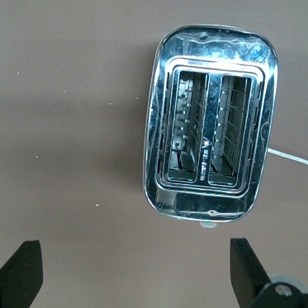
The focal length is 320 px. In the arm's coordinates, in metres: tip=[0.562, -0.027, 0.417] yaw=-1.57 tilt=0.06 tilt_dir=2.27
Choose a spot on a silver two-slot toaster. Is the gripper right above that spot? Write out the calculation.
Silver two-slot toaster: at (211, 136)
Going straight down, the gripper lands at: (156, 145)
Error right in the picture ≈ 0.070 m
Error up in the picture ≈ 0.012 m
Picture right, in the arm's axes = (cos(yaw), sin(yaw)) = (cos(-1.57), sin(-1.57)) = (0.001, -1.000)
Picture up, in the arm's axes = (-sin(yaw), cos(yaw)) = (1.000, 0.001)
Move = error right × picture right + error up × picture up = 0.070 × (0.001, -1.000) + 0.012 × (1.000, 0.001) = (0.012, -0.070) m
Target = tip + move = (0.562, -0.027) + (0.012, -0.070) = (0.574, -0.097) m
Distance to move = √(0.012² + (-0.070)²) = 0.071 m
Lined up (within 0.02 m)? 0.071 ≥ 0.02, so no
